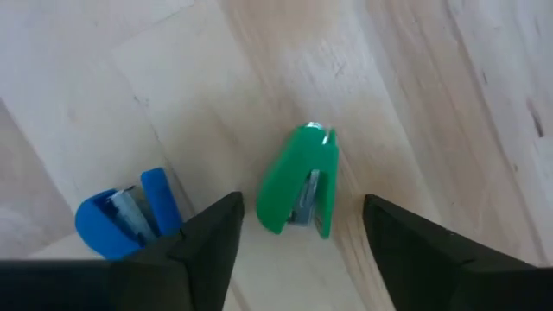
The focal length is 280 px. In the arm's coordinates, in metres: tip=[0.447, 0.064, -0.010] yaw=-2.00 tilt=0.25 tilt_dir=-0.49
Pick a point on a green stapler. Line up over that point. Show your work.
Green stapler: pixel (301, 180)
Spot straight below the gripper: (306, 205)
Gap right in the image: about -0.004 m
Gap up in the image: about 0.014 m
Image right, in the arm's axes = (cos(yaw), sin(yaw)) = (cos(-2.00), sin(-2.00)) = (-0.416, -0.909)
Image up, in the arm's axes = (-sin(yaw), cos(yaw)) = (0.909, -0.416)
Move = gap right * image right + gap up * image up = -0.004 * (-0.416, -0.909) + 0.014 * (0.909, -0.416) = (0.014, -0.002) m
Target = tip + move = (0.447, 0.064) + (0.014, -0.002) = (0.461, 0.062) m
Length of the move = sqrt(0.014^2 + (-0.002)^2) = 0.014 m
Lined up before the move (within 0.02 m)? 0.014 < 0.02, so yes
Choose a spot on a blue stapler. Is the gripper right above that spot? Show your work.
Blue stapler: pixel (125, 214)
Spot straight below the gripper: (306, 205)
Gap right in the image: about -0.061 m
Gap up in the image: about 0.002 m
Image right, in the arm's axes = (cos(yaw), sin(yaw)) = (cos(-2.00), sin(-2.00)) = (-0.416, -0.909)
Image up, in the arm's axes = (-sin(yaw), cos(yaw)) = (0.909, -0.416)
Move = gap right * image right + gap up * image up = -0.061 * (-0.416, -0.909) + 0.002 * (0.909, -0.416) = (0.027, 0.055) m
Target = tip + move = (0.447, 0.064) + (0.027, 0.055) = (0.474, 0.119) m
Length of the move = sqrt(0.027^2 + 0.055^2) = 0.061 m
Lined up (within 0.02 m)? 0.061 >= 0.02, so no
